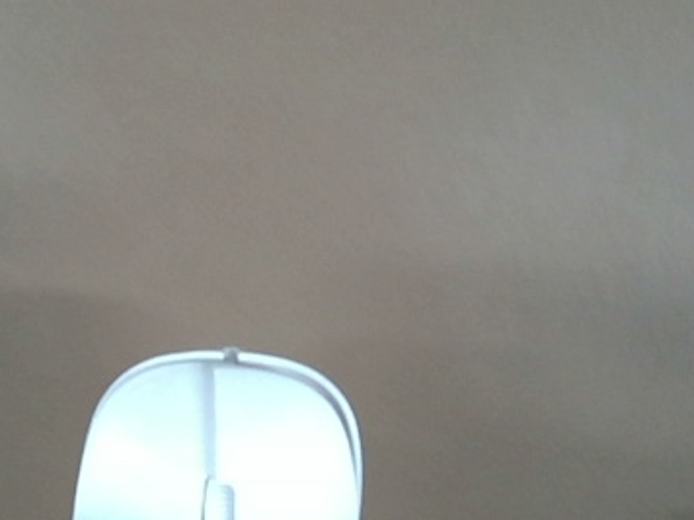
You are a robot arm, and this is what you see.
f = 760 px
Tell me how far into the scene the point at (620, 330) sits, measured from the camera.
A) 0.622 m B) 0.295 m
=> B) 0.295 m
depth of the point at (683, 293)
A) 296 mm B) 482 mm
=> A) 296 mm
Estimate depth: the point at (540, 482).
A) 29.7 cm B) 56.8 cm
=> A) 29.7 cm
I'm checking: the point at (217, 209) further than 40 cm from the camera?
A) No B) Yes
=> A) No
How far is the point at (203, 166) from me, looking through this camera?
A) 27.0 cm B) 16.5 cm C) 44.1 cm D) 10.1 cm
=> A) 27.0 cm
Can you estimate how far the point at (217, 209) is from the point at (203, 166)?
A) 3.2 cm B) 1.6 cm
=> B) 1.6 cm
